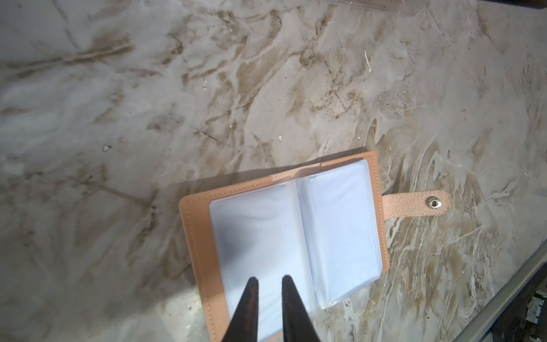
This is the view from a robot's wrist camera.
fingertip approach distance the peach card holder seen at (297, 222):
48 millimetres
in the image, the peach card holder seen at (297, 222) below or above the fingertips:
above
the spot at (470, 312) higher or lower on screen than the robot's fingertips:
lower
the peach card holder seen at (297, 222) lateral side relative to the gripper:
right
